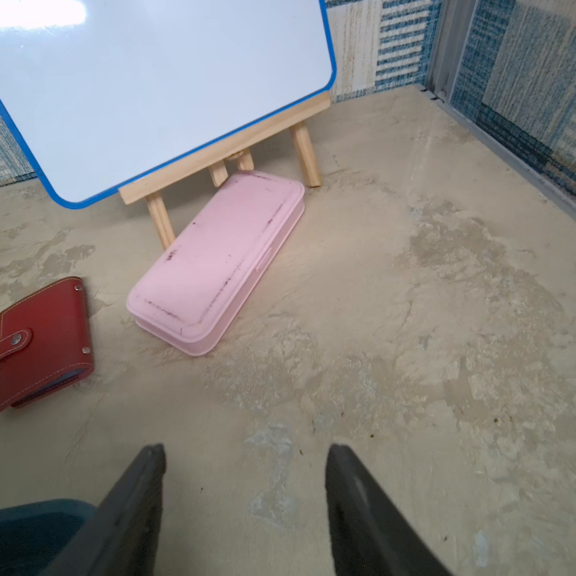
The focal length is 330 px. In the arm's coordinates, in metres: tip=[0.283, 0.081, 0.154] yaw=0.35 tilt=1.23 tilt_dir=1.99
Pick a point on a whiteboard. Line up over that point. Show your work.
Whiteboard: pixel (124, 75)
Going straight down, the gripper lands at: (286, 544)
Error right in the image ≈ -0.101 m
Error up in the image ≈ 0.273 m
Image right, in the arm's axes = (cos(yaw), sin(yaw)) = (cos(0.35), sin(0.35)) = (0.939, 0.343)
Image up, in the arm's axes = (-sin(yaw), cos(yaw)) = (-0.343, 0.939)
Move = error right × image right + error up × image up = -0.101 × (0.939, 0.343) + 0.273 × (-0.343, 0.939) = (-0.188, 0.222) m
New position = tip + move = (0.283, 0.081) + (-0.188, 0.222) = (0.095, 0.303) m
Length of the move = √((-0.188)² + 0.222²) = 0.291 m
Lined up already (within 0.02 m)? 0.291 ≥ 0.02, so no
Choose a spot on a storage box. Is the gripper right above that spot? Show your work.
Storage box: pixel (189, 295)
Going straight down, the gripper lands at: (286, 544)
Error right in the image ≈ -0.067 m
Error up in the image ≈ 0.154 m
Image right, in the arm's axes = (cos(yaw), sin(yaw)) = (cos(0.35), sin(0.35)) = (0.939, 0.343)
Image up, in the arm's axes = (-sin(yaw), cos(yaw)) = (-0.343, 0.939)
Move = error right × image right + error up × image up = -0.067 × (0.939, 0.343) + 0.154 × (-0.343, 0.939) = (-0.116, 0.122) m
New position = tip + move = (0.283, 0.081) + (-0.116, 0.122) = (0.167, 0.203) m
Length of the move = √((-0.116)² + 0.122²) = 0.168 m
Lined up (within 0.02 m)? 0.168 ≥ 0.02, so no
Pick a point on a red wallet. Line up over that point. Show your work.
Red wallet: pixel (45, 346)
Going straight down, the gripper lands at: (286, 544)
Error right in the image ≈ -0.197 m
Error up in the image ≈ 0.127 m
Image right, in the arm's axes = (cos(yaw), sin(yaw)) = (cos(0.35), sin(0.35)) = (0.939, 0.343)
Image up, in the arm's axes = (-sin(yaw), cos(yaw)) = (-0.343, 0.939)
Move = error right × image right + error up × image up = -0.197 × (0.939, 0.343) + 0.127 × (-0.343, 0.939) = (-0.229, 0.052) m
New position = tip + move = (0.283, 0.081) + (-0.229, 0.052) = (0.054, 0.133) m
Length of the move = √((-0.229)² + 0.052²) = 0.235 m
Lined up already (within 0.02 m)? 0.235 ≥ 0.02, so no
